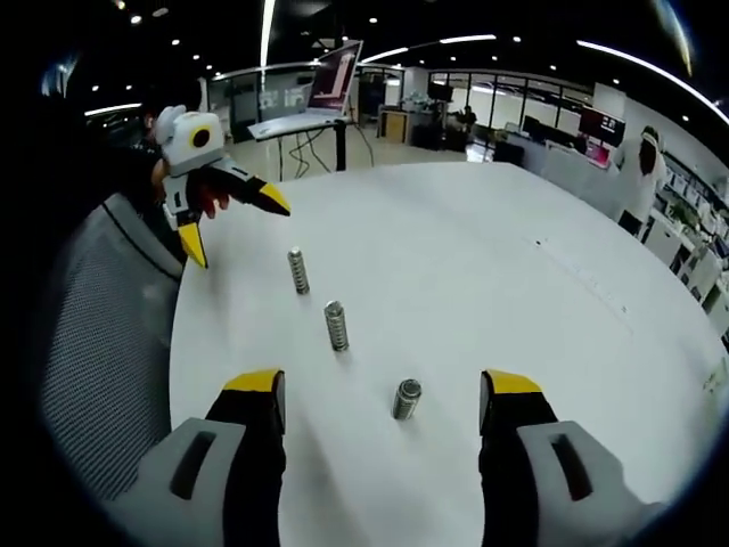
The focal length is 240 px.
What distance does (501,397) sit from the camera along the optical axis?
0.074m

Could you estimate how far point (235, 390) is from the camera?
2.99 inches

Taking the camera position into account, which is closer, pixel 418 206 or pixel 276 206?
pixel 276 206

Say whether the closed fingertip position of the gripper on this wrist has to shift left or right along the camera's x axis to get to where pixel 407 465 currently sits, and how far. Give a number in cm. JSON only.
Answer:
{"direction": "right", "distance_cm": 2.0}

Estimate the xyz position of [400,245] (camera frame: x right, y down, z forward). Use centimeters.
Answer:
(3.9, -3.7, 35.6)

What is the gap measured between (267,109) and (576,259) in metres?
5.581

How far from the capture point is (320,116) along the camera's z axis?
611mm

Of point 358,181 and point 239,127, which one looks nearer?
point 358,181

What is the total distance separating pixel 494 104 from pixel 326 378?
5.868m

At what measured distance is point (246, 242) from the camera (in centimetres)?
35.8

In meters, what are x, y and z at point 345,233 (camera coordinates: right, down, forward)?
(-0.046, -0.060, 0.382)

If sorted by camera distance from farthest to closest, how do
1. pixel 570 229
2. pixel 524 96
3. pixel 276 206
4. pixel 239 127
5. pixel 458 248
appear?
pixel 239 127 > pixel 524 96 > pixel 570 229 > pixel 458 248 > pixel 276 206

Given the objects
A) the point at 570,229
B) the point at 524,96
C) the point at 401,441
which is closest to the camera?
the point at 401,441

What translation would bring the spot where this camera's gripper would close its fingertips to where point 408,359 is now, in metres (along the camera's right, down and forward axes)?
(0.027, 0.020, 0.085)

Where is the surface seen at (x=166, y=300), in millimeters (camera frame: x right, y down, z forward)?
(-288, 41, 241)

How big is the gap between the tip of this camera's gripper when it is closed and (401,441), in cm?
7.4

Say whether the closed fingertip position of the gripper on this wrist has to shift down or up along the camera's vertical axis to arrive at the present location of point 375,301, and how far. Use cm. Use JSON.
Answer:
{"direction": "up", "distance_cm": 2.8}

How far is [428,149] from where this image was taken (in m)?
4.113

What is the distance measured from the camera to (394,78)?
176.42 inches

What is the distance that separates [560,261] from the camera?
0.341 m

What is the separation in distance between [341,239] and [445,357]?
0.763 ft

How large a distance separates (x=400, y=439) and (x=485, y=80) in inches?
243.28

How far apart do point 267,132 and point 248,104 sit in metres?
5.126

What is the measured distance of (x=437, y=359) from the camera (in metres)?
0.209

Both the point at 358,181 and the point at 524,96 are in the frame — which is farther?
the point at 524,96

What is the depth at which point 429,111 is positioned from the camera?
3.946m

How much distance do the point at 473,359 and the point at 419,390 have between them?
9.6cm
